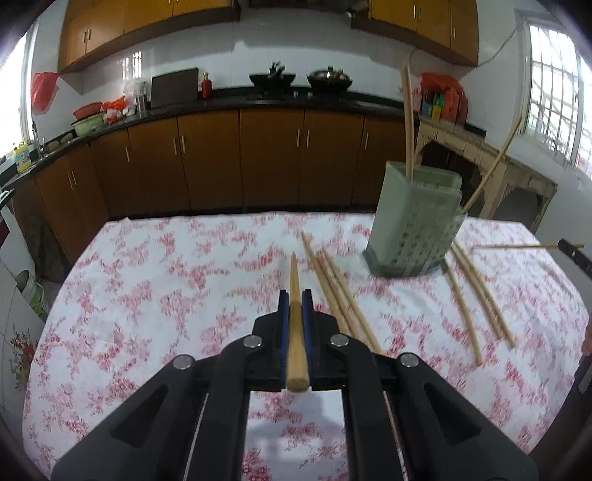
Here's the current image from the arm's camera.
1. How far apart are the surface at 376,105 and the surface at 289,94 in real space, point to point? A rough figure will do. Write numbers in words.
Seventy-four centimetres
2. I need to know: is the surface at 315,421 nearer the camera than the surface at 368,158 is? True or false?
True
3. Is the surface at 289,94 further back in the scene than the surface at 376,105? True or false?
False
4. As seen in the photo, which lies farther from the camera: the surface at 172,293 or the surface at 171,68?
The surface at 171,68
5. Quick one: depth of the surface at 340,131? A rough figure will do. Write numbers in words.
One hundred twenty-six centimetres
